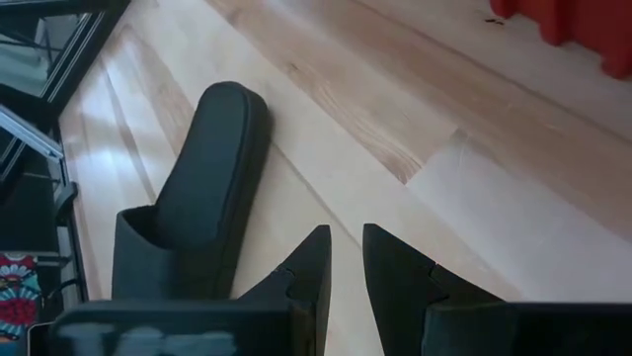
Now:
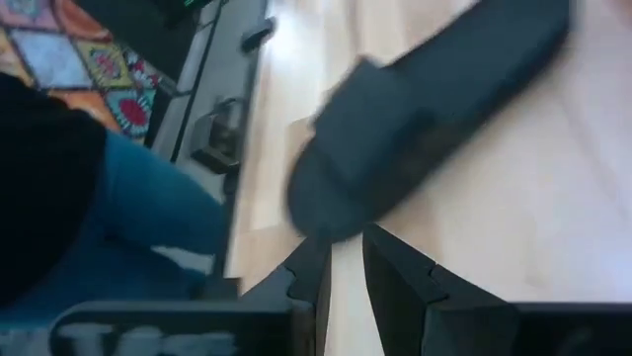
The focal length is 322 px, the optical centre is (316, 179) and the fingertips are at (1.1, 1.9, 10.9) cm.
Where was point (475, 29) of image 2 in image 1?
[201, 139]
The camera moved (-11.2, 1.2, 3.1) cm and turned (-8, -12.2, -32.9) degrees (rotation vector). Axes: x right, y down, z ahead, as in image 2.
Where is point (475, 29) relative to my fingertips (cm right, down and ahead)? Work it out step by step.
Same point in image 1: (201, 139)
Lens distortion: small
Corrected for the turn = (201, 139) rotated by (8, 12.2, 32.9) degrees = (319, 60)
Shift in x = 319 - 475 = -156 px
Pixels from centre = 319 - 316 = 3 px
Depth = (focal length * move right - pixels from centre * move ahead) / shift = (322 * (-11.2) - 3 * 3.1) / (-156) = (-3606.4 - 9.3) / (-156) = -3615.7 / (-156) = 23.2 cm
Right of the camera: about 11.6 cm
Down from the camera: about -11.0 cm
Offset = (right, down, depth) - fingertips = (11.6, -11.0, 23.2) - (1.1, 1.9, 10.9) = (10.5, -12.9, 12.3) cm
Would closing now pinch that exact spot? no
